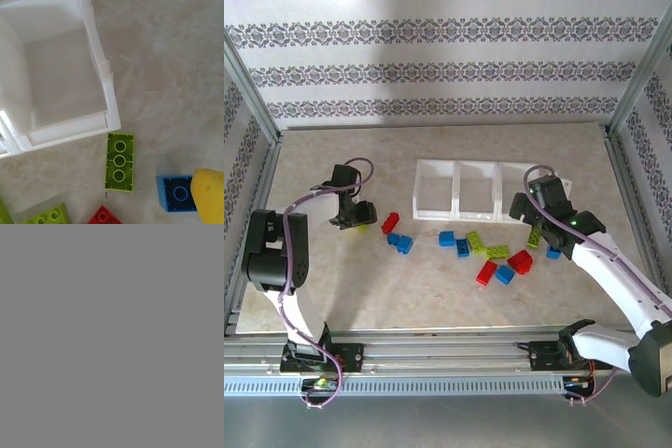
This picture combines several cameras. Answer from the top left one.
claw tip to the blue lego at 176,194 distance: 5.7 in
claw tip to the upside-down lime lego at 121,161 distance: 5.8 in
